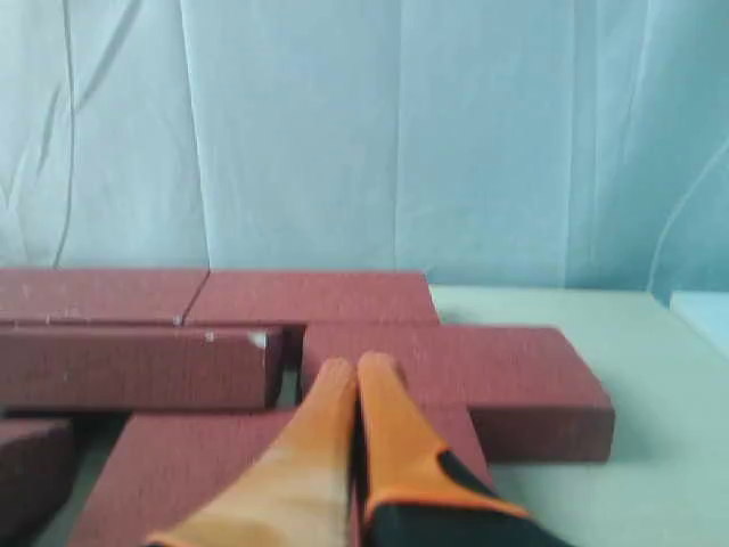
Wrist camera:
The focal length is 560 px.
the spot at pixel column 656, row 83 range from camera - 26 in
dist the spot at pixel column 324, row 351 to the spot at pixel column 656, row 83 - 20 in
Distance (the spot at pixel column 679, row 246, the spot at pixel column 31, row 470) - 29 in
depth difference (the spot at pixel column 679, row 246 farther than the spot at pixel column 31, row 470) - 15 in
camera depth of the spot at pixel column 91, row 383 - 16 in
